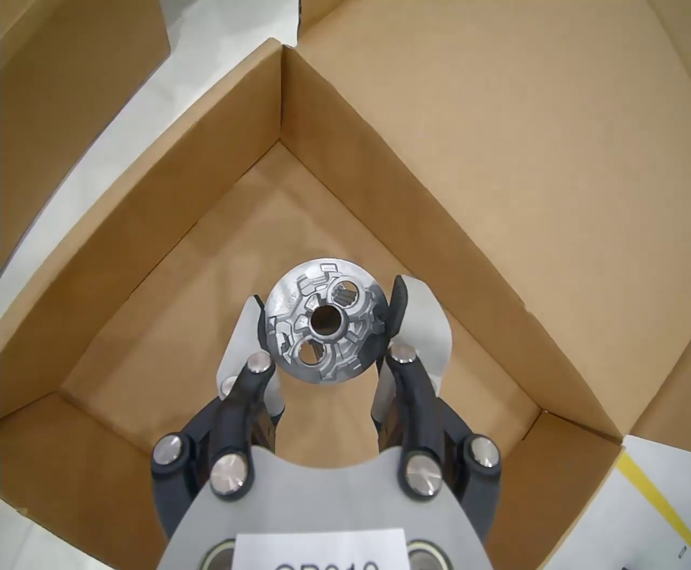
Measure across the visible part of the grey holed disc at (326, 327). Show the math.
Real span: about 5.6 cm
Edges: (326, 258), (326, 382)
Span in pixels = 382 - 258 = 124 px
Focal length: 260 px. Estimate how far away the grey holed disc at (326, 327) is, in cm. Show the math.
Distance = focal length * real span / span in pixels = 260 * 5.6 / 124 = 11.7 cm
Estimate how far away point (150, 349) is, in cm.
16.1
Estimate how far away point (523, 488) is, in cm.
19.3
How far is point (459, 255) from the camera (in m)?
0.136
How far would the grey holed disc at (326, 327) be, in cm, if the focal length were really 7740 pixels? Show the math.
Distance = focal length * real span / span in pixels = 7740 * 5.6 / 124 = 349.5 cm
